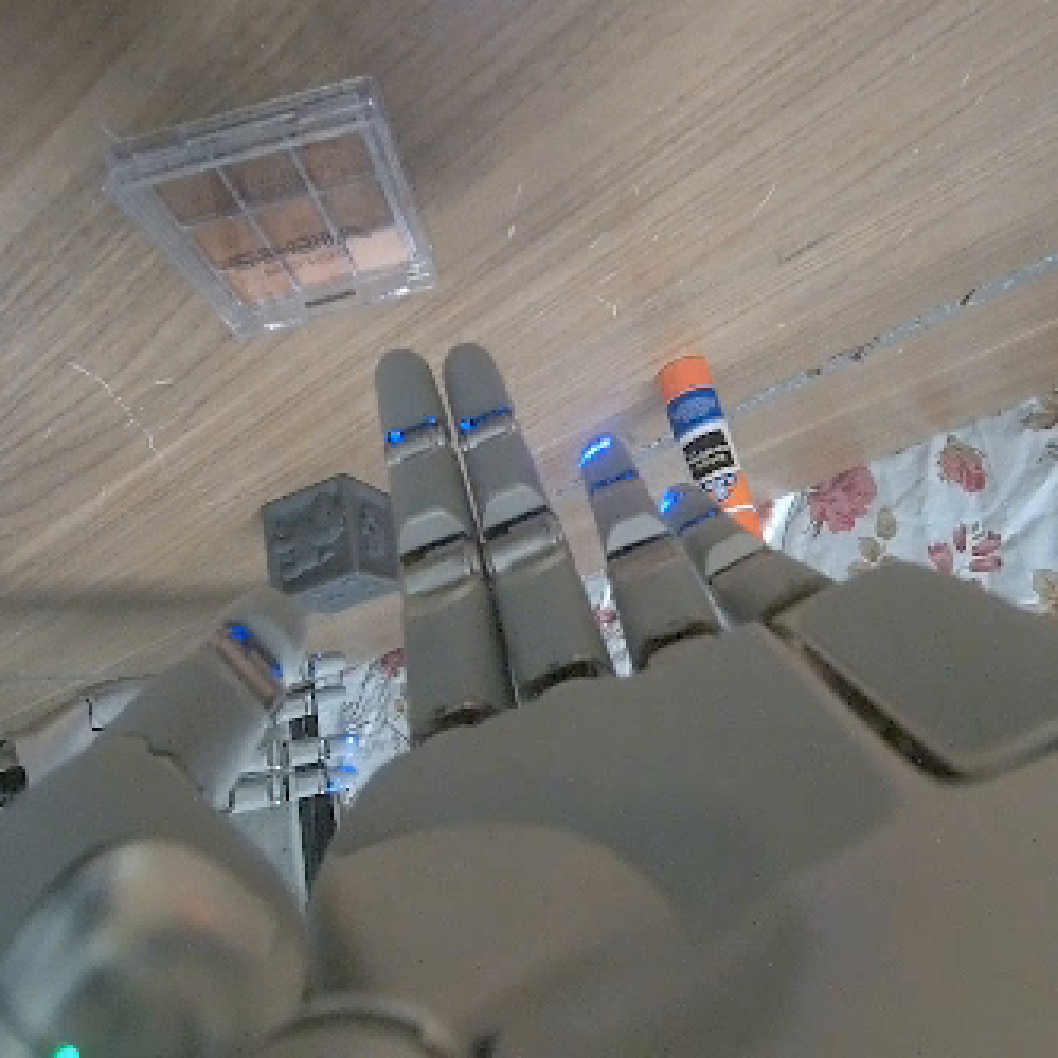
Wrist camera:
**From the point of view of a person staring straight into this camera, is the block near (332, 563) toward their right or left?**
right

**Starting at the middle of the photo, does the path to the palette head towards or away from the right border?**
away from

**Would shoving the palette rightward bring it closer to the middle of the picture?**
yes

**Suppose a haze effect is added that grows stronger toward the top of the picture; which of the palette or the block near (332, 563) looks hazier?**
the palette

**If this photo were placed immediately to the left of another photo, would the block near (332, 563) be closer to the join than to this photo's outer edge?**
no

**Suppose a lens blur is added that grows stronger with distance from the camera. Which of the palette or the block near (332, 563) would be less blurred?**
the palette

